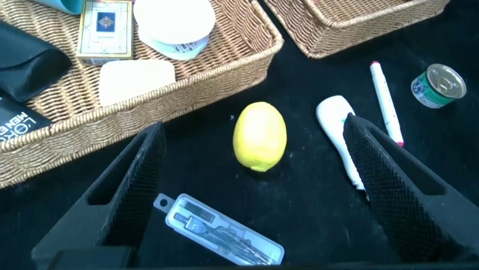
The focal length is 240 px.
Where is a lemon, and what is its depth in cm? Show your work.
Position in the image: (260, 136)
Edges: (260, 102), (260, 172)
Size in pixels = 172 - 102 = 70 px
Actual size ≈ 7.9 cm
Distance from the camera = focal length * actual size / size in pixels = 240 * 7.9 / 70 = 27.1 cm
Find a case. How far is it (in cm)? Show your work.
Position in the image: (221, 231)
Edges: (216, 252), (233, 219)
Size in pixels = sqrt((233 - 216)^2 + (252 - 219)^2) = 37 px
Actual size ≈ 3.6 cm
Distance from the camera = focal length * actual size / size in pixels = 240 * 3.6 / 37 = 23.4 cm
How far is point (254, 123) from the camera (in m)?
0.262
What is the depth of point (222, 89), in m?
0.309
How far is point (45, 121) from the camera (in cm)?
26.0
